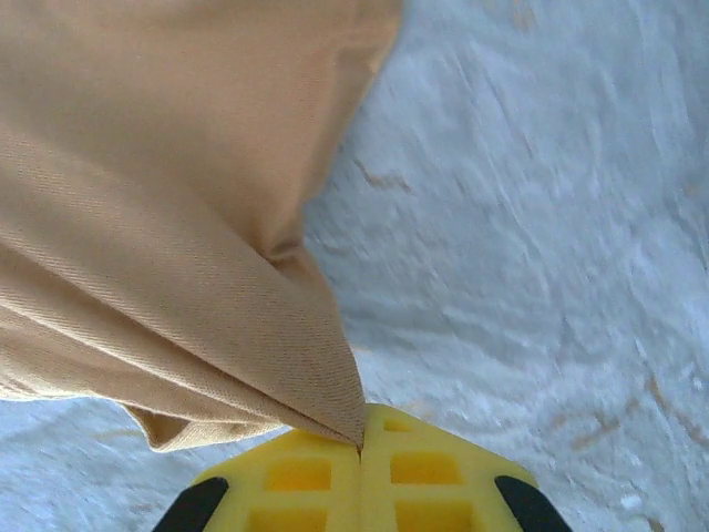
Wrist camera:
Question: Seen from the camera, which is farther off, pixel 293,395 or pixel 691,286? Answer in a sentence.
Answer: Of pixel 293,395 and pixel 691,286, the one farther from the camera is pixel 691,286.

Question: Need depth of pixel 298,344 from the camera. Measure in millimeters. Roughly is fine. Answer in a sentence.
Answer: From the viewpoint of this photo, pixel 298,344 is 85 millimetres away.

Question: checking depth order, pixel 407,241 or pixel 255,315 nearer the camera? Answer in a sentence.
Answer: Of pixel 255,315 and pixel 407,241, the one nearer the lens is pixel 255,315.

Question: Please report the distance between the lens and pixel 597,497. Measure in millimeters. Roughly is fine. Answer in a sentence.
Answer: From the viewpoint of this photo, pixel 597,497 is 127 millimetres away.

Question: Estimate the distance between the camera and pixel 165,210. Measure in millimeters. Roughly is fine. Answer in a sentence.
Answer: The camera sees pixel 165,210 at a depth of 91 millimetres.

